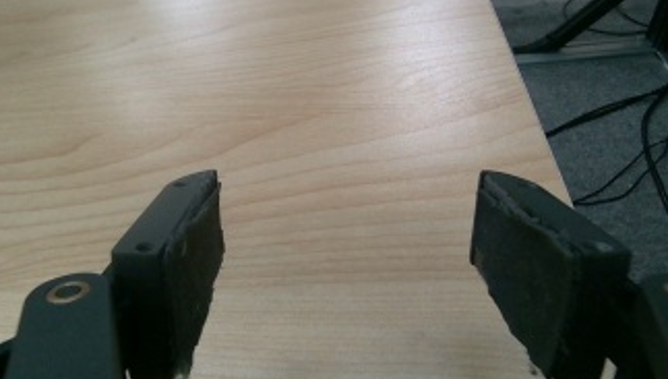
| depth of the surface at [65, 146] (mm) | 212 |
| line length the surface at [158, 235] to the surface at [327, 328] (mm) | 74 |
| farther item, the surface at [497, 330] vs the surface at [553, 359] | surface at [497, 330] |
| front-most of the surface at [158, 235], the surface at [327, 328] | surface at [158, 235] |
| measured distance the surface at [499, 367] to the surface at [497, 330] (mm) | 10 |
